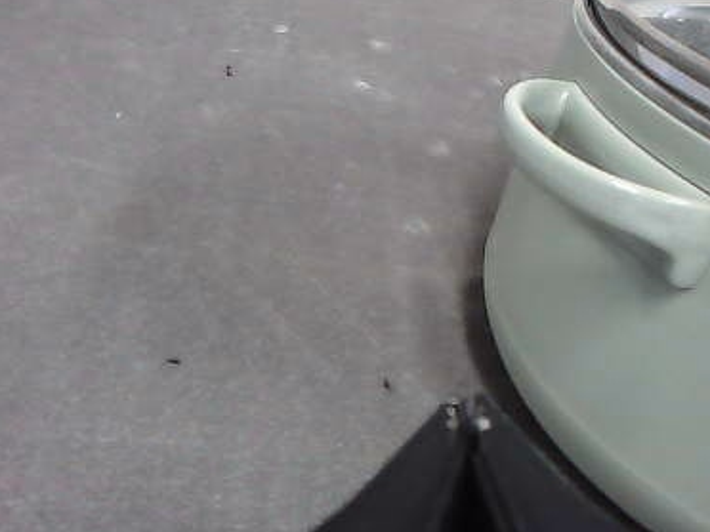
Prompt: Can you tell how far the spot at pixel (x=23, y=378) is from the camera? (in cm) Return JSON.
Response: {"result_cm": 29.1}

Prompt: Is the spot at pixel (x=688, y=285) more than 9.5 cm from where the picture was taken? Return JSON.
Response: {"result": true}

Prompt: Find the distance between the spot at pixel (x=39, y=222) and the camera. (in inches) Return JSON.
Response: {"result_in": 14.2}

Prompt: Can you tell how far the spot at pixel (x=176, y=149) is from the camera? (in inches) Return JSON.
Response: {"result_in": 16.6}

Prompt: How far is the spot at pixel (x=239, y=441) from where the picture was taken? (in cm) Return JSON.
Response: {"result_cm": 28.3}

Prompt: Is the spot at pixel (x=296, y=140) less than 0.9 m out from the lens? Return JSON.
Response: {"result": true}

